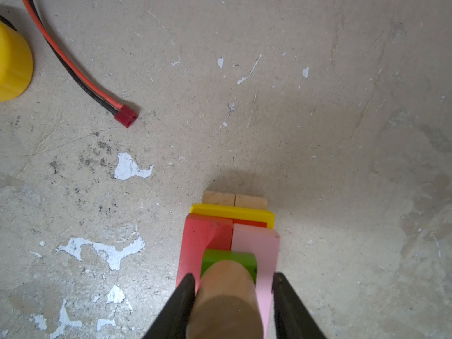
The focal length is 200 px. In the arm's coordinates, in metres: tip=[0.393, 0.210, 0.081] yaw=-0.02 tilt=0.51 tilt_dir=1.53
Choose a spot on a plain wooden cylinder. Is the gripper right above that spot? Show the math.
Plain wooden cylinder: at (224, 325)
Going straight down, the gripper lands at: (230, 285)
Error right in the image ~ -0.002 m
Error up in the image ~ -0.003 m
Image right, in the arm's axes = (cos(yaw), sin(yaw)) = (cos(-0.02), sin(-0.02)) = (1.000, -0.020)
Image up, in the arm's axes = (-sin(yaw), cos(yaw)) = (0.020, 1.000)
Move = error right * image right + error up * image up = -0.002 * (1.000, -0.020) + (-0.003) * (0.020, 1.000) = (-0.002, -0.003) m
New position = tip + move = (0.393, 0.210) + (-0.002, -0.003) = (0.391, 0.207) m
Length of the move = sqrt((-0.002)**2 + (-0.003)**2) = 0.004 m
Lined up (within 0.02 m)? 0.004 < 0.02, so yes
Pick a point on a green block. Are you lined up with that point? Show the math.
Green block: at (213, 255)
Going straight down, the gripper lands at: (230, 285)
Error right in the image ~ -0.009 m
Error up in the image ~ 0.009 m
Image right, in the arm's axes = (cos(yaw), sin(yaw)) = (cos(-0.02), sin(-0.02)) = (1.000, -0.020)
Image up, in the arm's axes = (-sin(yaw), cos(yaw)) = (0.020, 1.000)
Move = error right * image right + error up * image up = -0.009 * (1.000, -0.020) + 0.009 * (0.020, 1.000) = (-0.009, 0.009) m
New position = tip + move = (0.393, 0.210) + (-0.009, 0.009) = (0.384, 0.219) m
Length of the move = sqrt((-0.009)**2 + 0.009**2) = 0.013 m
Lined up (within 0.02 m)? 0.013 < 0.02, so yes
